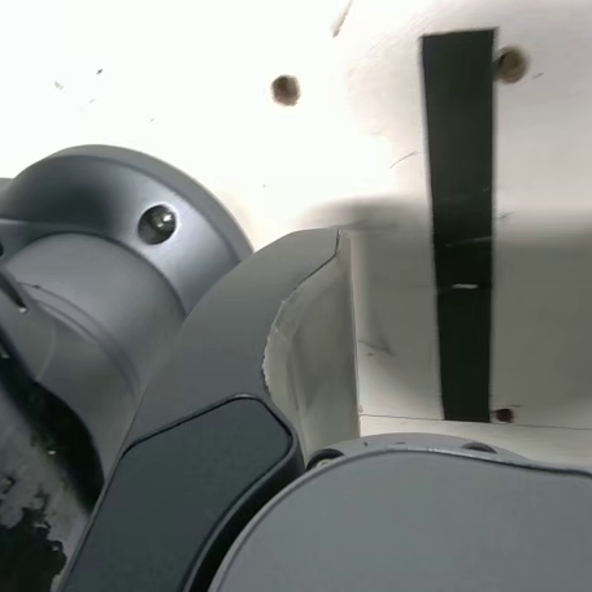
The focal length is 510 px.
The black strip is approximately 0.7 inches in width.
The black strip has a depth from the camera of 6.4 inches.
